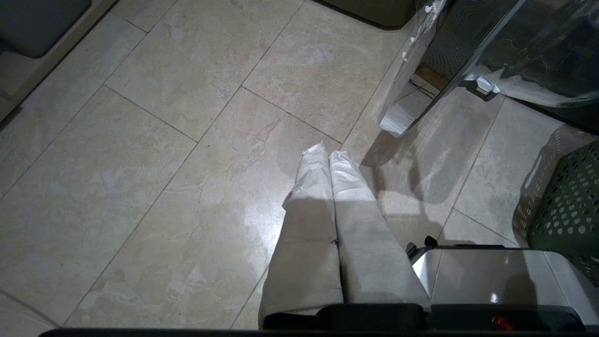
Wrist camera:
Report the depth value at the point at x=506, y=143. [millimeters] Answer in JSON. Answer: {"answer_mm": 840}
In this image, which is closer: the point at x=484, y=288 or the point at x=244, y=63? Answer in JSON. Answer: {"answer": "point at x=484, y=288"}
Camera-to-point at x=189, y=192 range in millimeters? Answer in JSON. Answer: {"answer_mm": 782}
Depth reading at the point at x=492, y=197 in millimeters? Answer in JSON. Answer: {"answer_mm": 801}
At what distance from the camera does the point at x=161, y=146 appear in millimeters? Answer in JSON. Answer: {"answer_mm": 812}
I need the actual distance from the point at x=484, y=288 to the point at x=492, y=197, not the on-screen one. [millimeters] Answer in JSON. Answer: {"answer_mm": 360}
